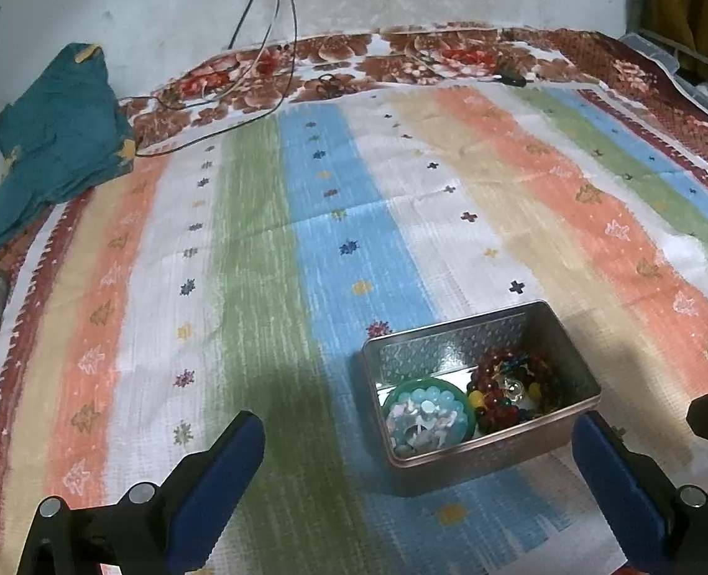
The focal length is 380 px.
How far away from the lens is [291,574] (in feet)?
0.645

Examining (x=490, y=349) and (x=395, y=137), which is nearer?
(x=490, y=349)

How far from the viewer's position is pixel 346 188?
0.498m

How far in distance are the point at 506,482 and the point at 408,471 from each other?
0.275 feet

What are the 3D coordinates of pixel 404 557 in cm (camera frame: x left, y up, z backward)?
(-2.5, -16.9, -19.5)

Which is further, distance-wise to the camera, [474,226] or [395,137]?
[395,137]

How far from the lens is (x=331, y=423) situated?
0.916ft

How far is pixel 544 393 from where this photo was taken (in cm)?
26.5

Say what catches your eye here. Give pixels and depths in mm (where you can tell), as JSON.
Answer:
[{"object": "green ring-shaped bracelet", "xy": [455, 391]}, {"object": "striped cloth", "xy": [299, 248], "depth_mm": 428}, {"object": "flowered blanket", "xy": [462, 56], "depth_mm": 831}, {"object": "teal garment", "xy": [59, 136]}, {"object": "open metal tin", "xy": [560, 357], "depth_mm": 242}]

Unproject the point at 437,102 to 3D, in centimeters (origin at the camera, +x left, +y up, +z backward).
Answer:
(-15.4, 37.3, -68.7)

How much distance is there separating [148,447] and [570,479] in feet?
1.099

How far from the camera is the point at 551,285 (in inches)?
13.64

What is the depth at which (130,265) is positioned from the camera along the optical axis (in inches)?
17.57

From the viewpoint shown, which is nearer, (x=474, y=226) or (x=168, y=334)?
(x=168, y=334)

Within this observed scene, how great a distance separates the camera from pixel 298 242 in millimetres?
435

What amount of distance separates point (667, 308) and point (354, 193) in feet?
1.321

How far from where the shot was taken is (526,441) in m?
0.206

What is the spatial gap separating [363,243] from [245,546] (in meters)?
0.318
